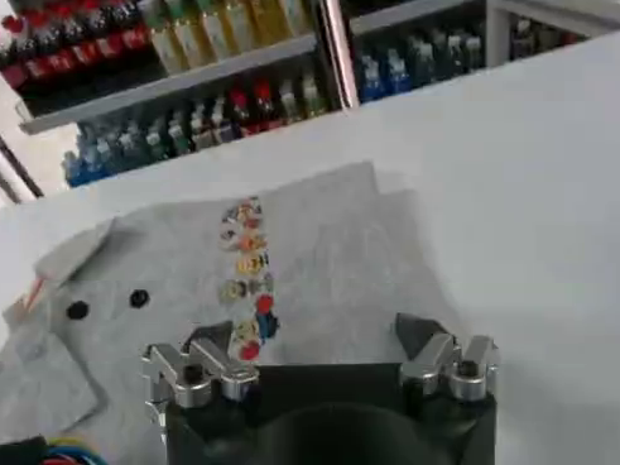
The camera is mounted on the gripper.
depth margin point (34, 22) over point (539, 115) - 71.5 centimetres
camera-to-point (167, 134) distance - 130.9 centimetres
depth order point (346, 349) vs point (490, 58) - farther - point (490, 58)
point (505, 164)-point (560, 435) closer to camera - point (560, 435)
d(point (505, 164), point (34, 22)) - 128.5 centimetres
point (490, 58) to point (560, 435) straight line - 106.6 centimetres
point (167, 134) to point (539, 115) straight line - 116.1 centimetres
